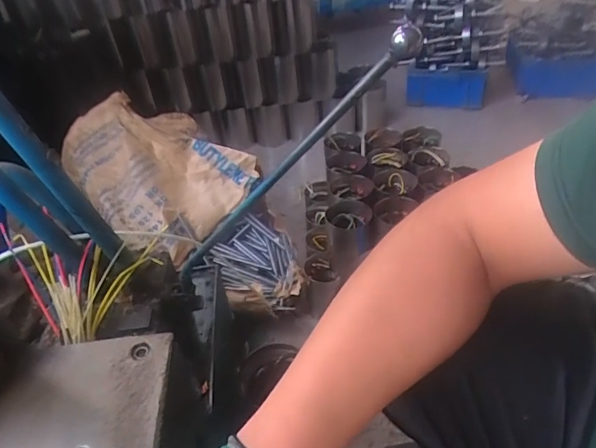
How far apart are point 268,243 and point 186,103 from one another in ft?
2.785

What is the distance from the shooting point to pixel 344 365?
323 millimetres

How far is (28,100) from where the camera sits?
4.168 feet

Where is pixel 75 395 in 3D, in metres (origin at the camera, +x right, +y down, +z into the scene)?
(-0.206, 0.159, 0.424)

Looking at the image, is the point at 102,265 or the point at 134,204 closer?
the point at 102,265

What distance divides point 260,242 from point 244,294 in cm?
19.5

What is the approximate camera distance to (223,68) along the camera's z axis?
1620mm

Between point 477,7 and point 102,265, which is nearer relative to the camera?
point 102,265

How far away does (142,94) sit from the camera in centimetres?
159.0

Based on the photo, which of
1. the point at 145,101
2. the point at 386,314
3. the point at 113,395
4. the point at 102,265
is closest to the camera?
the point at 386,314

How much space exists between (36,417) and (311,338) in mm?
265

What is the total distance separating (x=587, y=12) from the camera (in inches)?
59.94

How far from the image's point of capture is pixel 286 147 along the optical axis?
1.585m

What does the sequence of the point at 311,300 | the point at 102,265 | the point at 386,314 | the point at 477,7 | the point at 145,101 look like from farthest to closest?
1. the point at 145,101
2. the point at 477,7
3. the point at 311,300
4. the point at 102,265
5. the point at 386,314

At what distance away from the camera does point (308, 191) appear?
1.163m

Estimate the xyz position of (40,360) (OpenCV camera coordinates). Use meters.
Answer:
(-0.258, 0.137, 0.458)

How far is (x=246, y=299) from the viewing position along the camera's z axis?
921mm

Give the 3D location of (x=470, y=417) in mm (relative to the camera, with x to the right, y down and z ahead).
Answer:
(161, 179, 424)

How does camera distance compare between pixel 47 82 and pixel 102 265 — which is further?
pixel 47 82

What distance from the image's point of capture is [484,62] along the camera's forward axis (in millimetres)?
1516

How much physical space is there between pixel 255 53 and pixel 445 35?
0.648 meters

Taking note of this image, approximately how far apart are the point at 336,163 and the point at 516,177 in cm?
74.6

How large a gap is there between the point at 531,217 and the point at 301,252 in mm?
1055
